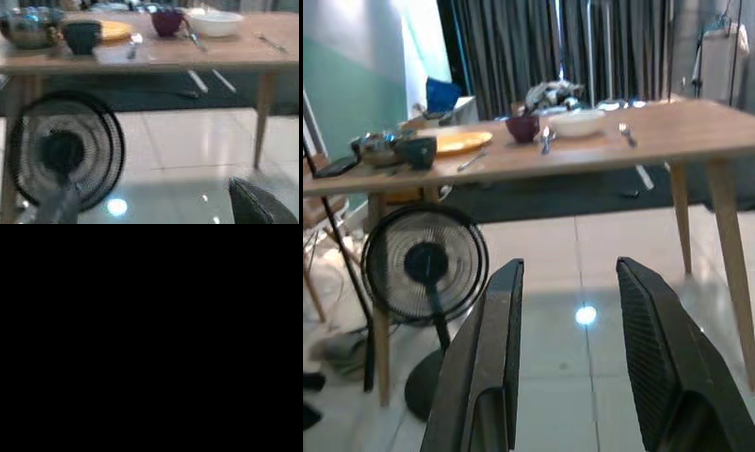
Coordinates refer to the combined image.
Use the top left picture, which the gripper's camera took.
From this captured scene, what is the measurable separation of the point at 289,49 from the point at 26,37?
60.1 cm

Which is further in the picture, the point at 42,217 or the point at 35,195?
the point at 35,195

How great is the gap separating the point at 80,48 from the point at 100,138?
0.799 feet

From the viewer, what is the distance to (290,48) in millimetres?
906

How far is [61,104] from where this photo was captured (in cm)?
90.3

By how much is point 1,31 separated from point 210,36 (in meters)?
0.51

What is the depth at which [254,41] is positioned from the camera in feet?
3.15

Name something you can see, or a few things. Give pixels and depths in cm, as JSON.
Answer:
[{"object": "shiny metal bowl", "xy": [27, 25], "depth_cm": 82.3}, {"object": "black fan", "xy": [66, 152], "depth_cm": 91.1}]

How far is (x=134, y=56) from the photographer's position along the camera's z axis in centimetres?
81.1

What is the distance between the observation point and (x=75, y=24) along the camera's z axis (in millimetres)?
812

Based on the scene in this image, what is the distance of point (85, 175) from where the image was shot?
91.7 centimetres

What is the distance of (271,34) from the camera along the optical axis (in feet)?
3.39

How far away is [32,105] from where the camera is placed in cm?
87.2

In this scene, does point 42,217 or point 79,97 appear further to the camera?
point 79,97

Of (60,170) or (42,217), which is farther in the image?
(60,170)

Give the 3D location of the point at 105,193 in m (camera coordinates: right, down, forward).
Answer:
(-0.110, 0.205, 0.918)

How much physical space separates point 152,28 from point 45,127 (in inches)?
16.02

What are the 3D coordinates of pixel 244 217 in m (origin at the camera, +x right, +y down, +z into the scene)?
(0.025, 0.029, 0.099)
